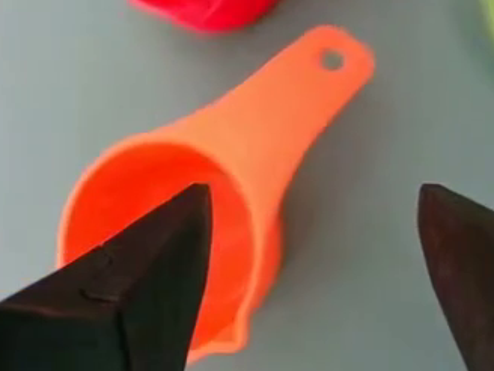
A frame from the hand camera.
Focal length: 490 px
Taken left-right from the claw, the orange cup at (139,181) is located 0.06 m to the left.
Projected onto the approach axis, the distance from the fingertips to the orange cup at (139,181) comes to 0.06 m.
